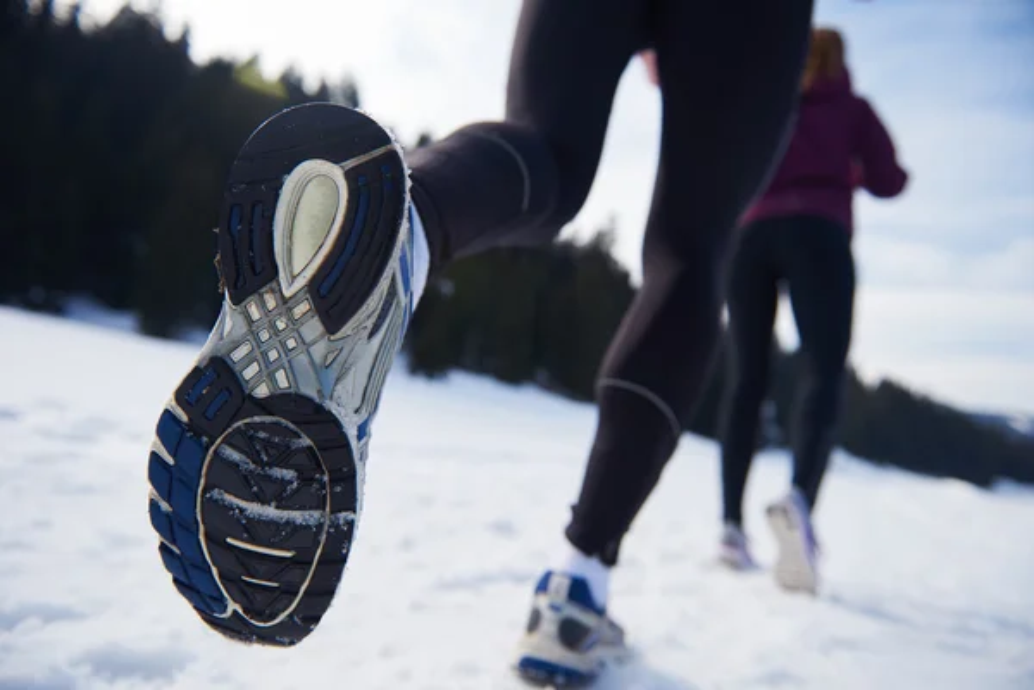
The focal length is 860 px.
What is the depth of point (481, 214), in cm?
132.1
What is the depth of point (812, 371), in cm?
247.5
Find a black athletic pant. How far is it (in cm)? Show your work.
Pixel: (819, 344)
Opposite edges: (740, 523), (805, 216)
Size in pixels = √((805 - 740)² + (523 - 216)²) = 314 px
Physical size ≈ 90.5 cm
Depth = focal length × physical size / size in pixels = 860 × 90.5 / 314 = 247.9 cm
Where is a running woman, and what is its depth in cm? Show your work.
Pixel: (814, 287)
Opposite edges: (778, 582), (840, 33)
Size in pixels = √((840 - 778)² + (582 - 33)²) = 552 px
Physical size ≈ 160.5 cm
Depth = focal length × physical size / size in pixels = 860 × 160.5 / 552 = 250.1 cm
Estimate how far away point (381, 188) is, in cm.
115.6
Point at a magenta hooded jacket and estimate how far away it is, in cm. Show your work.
Pixel: (831, 159)
Opposite edges: (745, 223), (871, 107)
Size in pixels = √((871 - 745)² + (223 - 107)²) = 171 px
Physical size ≈ 50.1 cm
Depth = focal length × physical size / size in pixels = 860 × 50.1 / 171 = 252.0 cm
